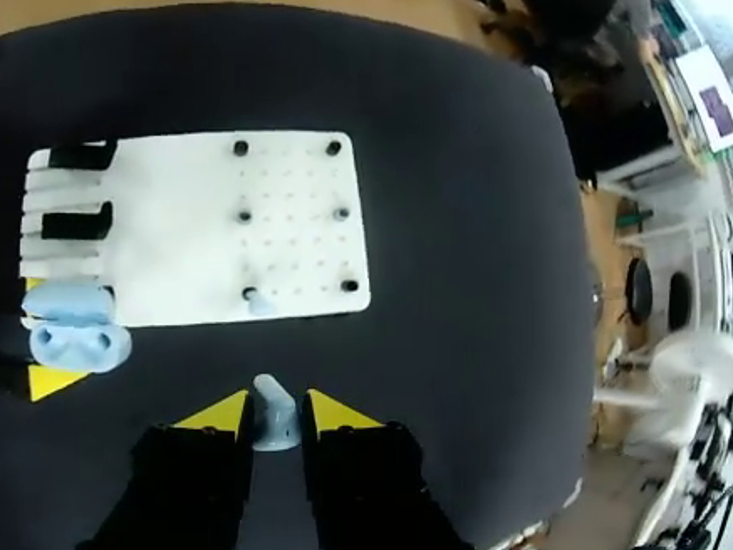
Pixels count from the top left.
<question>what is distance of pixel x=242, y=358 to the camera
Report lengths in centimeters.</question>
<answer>25.9 centimetres</answer>
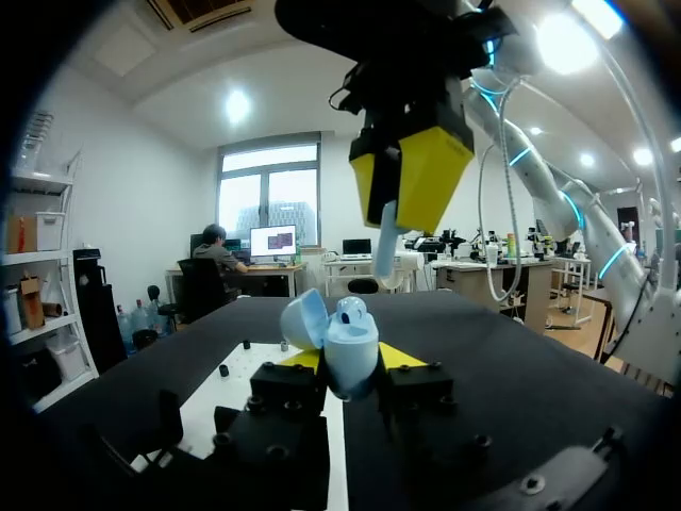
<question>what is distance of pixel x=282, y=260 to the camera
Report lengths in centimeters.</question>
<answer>236.9 centimetres</answer>
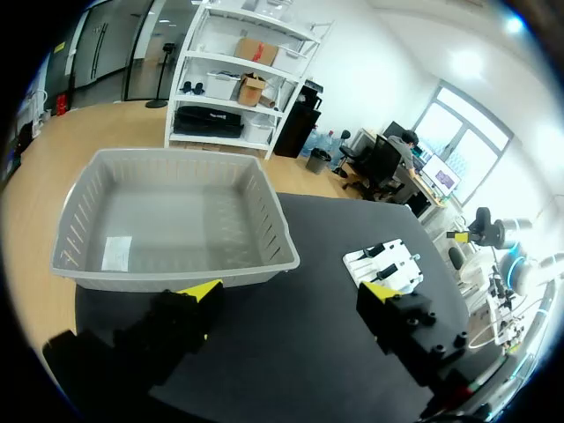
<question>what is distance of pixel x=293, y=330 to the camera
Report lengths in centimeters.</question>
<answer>23.0 centimetres</answer>
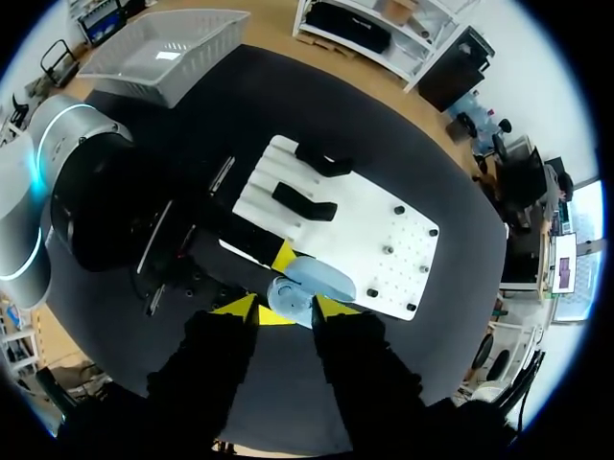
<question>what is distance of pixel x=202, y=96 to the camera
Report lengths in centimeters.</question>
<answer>24.8 centimetres</answer>
